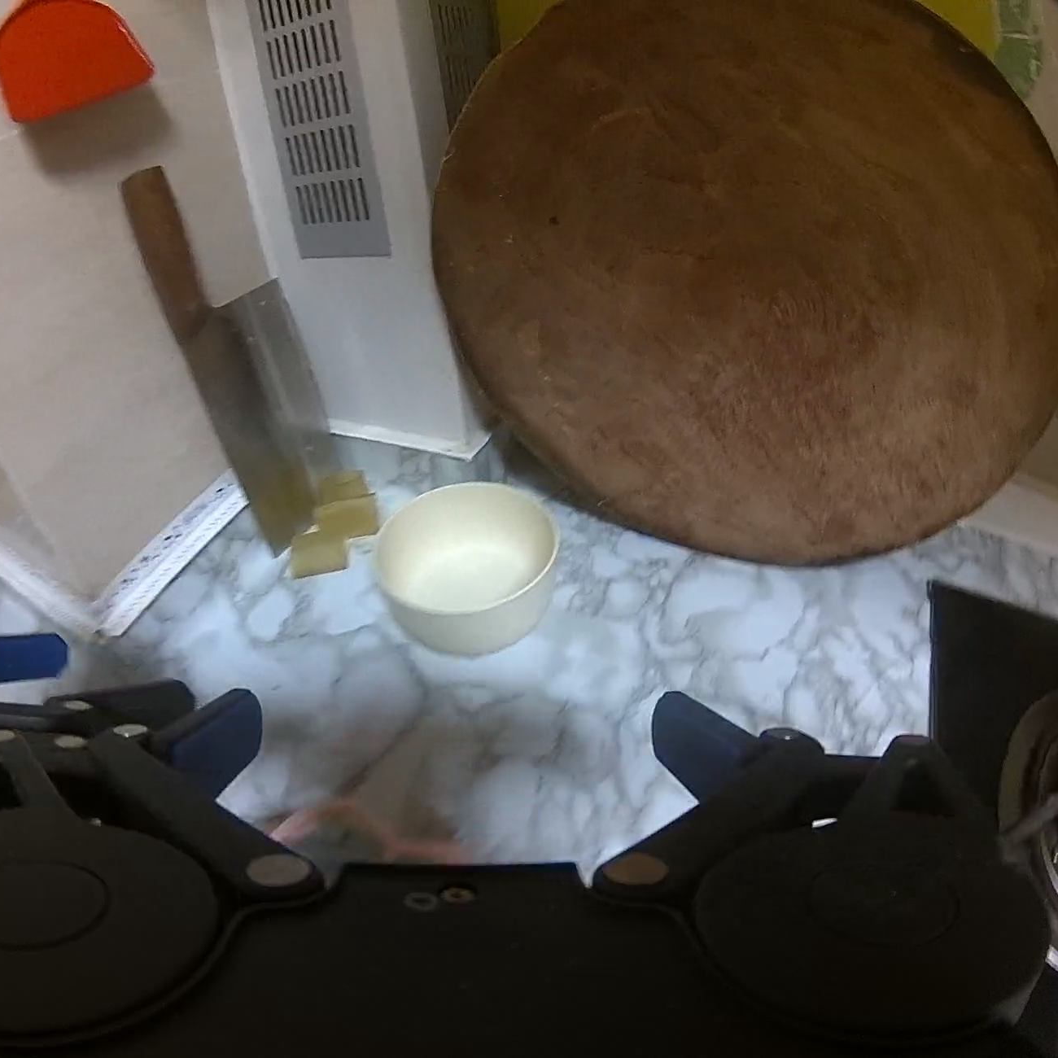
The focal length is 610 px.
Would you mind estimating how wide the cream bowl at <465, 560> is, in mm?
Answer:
Maybe 113 mm.
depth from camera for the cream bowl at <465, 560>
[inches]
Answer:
Roughly 16.8 in.
